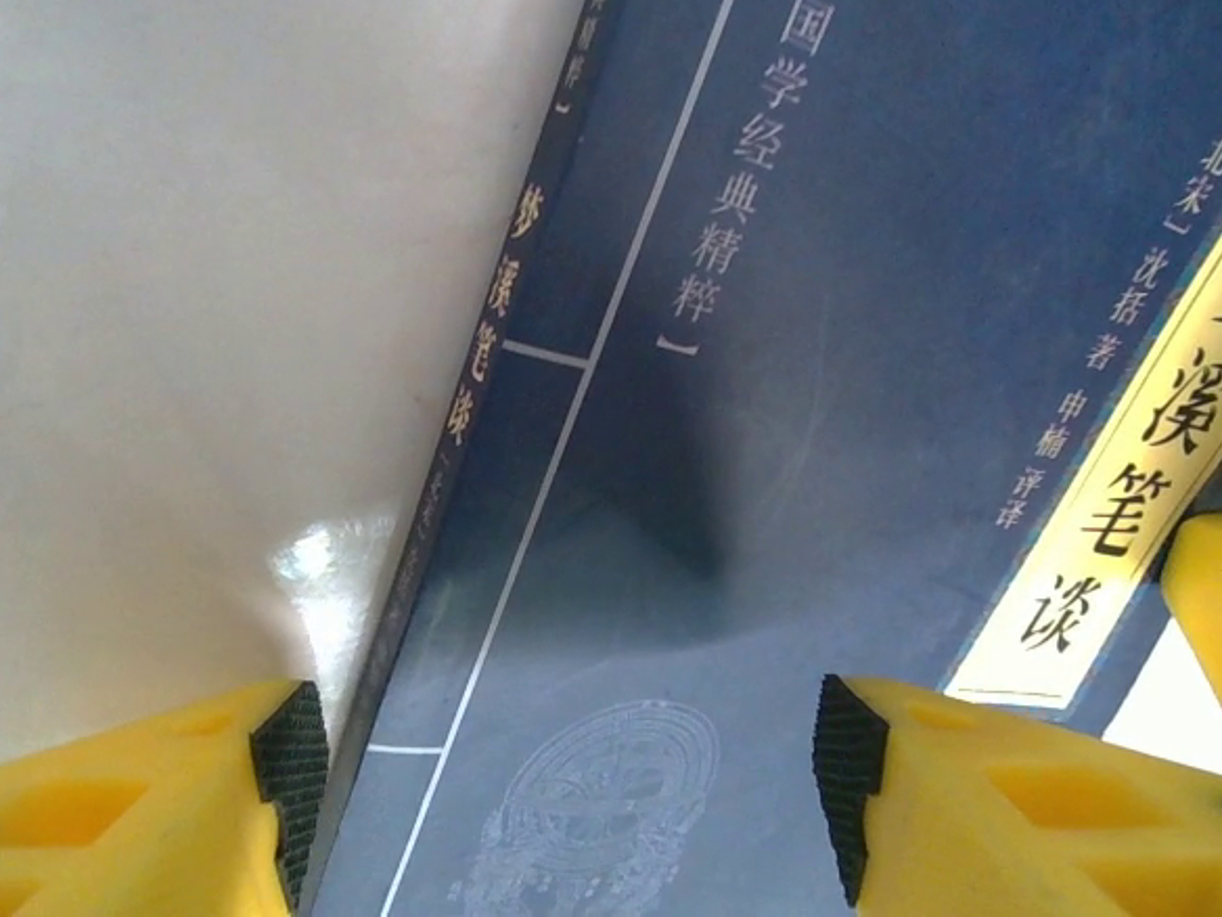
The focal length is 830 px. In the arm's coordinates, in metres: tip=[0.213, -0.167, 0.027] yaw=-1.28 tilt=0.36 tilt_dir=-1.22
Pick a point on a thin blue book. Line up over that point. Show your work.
Thin blue book: pixel (842, 384)
Where the gripper would land: (540, 659)
Gap right in the picture ~ 0.040 m
Gap up in the picture ~ 0.032 m
Picture right, in the arm's axes = (cos(yaw), sin(yaw)) = (cos(-1.28), sin(-1.28)) = (0.287, -0.958)
Picture up, in the arm's axes = (-sin(yaw), cos(yaw)) = (0.958, 0.287)
Move = gap right * picture right + gap up * picture up = 0.040 * (0.287, -0.958) + 0.032 * (0.958, 0.287) = (0.042, -0.029) m
New position = tip + move = (0.213, -0.167) + (0.042, -0.029) = (0.255, -0.196) m
Distance to move = sqrt(0.042**2 + (-0.029)**2) = 0.051 m
Already lined up (within 0.02 m)? 0.051 >= 0.02, so no
